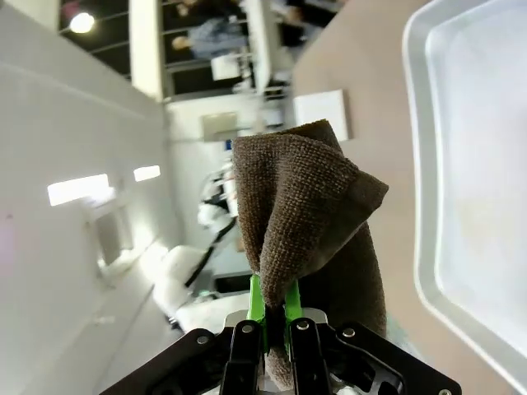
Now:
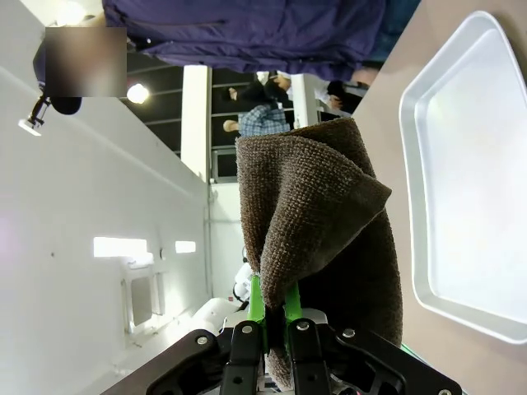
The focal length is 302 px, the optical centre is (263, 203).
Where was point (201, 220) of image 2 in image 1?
[160, 143]
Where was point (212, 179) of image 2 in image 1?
[168, 98]
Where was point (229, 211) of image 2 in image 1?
[189, 130]
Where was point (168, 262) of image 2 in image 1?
[131, 193]
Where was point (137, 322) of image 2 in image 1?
[108, 262]
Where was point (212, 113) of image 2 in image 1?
[163, 31]
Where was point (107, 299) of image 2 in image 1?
[73, 248]
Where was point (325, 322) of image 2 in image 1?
on the gripper
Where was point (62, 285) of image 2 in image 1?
[25, 246]
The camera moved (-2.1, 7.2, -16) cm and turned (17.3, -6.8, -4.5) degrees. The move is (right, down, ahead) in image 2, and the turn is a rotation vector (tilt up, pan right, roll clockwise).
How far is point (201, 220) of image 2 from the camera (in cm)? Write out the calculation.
Same point in image 1: (160, 143)
Lens distortion: too large to triangulate
Depth ≈ 569.2 cm
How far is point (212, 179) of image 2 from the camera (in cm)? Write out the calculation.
Same point in image 1: (168, 98)
Lens distortion: too large to triangulate
Depth ≈ 598.5 cm
